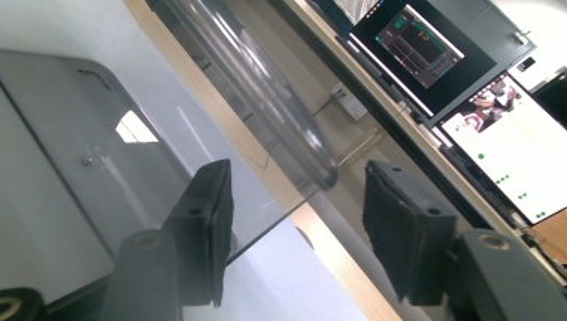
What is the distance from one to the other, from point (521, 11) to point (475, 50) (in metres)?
2.708

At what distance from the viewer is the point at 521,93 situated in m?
1.390

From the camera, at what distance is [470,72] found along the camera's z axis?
146.4 centimetres

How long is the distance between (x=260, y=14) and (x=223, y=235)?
153.3cm

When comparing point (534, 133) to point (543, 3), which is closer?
point (534, 133)

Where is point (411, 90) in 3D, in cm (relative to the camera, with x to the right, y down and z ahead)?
(61.1, -33.7, 158.5)

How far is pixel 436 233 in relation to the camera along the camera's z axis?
0.070 metres

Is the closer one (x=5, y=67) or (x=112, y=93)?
(x=5, y=67)

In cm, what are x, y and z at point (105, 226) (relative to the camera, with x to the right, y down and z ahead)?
(-11.1, 4.1, 19.6)

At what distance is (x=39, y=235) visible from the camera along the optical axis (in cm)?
16.6

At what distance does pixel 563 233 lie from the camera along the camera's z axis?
1449mm

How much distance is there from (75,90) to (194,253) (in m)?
0.249

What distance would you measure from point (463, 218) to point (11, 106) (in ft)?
3.370

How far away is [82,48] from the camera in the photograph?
29.4 cm

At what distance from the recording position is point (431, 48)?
59.93 inches

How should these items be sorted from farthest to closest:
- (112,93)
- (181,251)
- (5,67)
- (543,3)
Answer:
1. (543,3)
2. (112,93)
3. (5,67)
4. (181,251)

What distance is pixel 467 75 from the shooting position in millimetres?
1471

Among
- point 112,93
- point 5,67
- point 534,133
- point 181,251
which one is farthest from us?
point 534,133

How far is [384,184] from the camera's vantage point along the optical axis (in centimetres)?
8.7

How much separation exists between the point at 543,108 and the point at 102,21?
1.619 m

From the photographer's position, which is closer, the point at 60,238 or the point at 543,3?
the point at 60,238

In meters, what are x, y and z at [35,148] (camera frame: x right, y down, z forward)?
(-0.157, -0.008, 0.197)

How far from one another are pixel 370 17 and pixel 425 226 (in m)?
1.743
